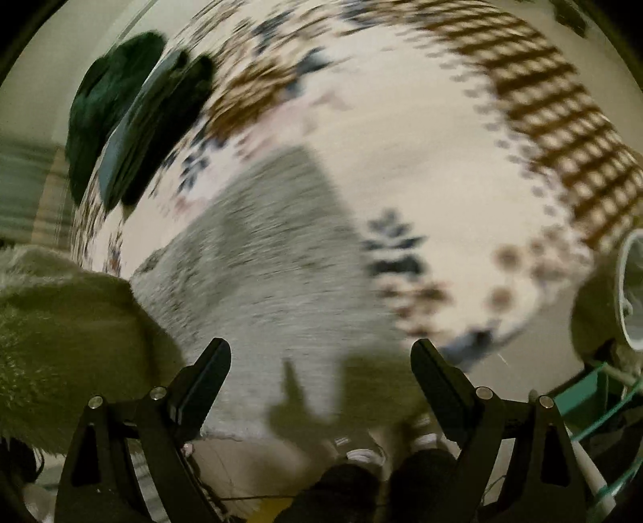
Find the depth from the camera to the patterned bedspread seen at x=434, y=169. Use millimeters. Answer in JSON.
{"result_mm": 193}
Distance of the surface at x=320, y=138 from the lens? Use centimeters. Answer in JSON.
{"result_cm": 22.8}
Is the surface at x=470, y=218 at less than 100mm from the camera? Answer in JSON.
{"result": false}
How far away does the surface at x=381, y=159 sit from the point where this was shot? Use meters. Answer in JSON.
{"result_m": 0.209}
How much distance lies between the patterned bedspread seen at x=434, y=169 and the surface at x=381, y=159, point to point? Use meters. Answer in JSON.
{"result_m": 0.050}
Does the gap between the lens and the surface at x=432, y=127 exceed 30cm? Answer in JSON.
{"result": false}
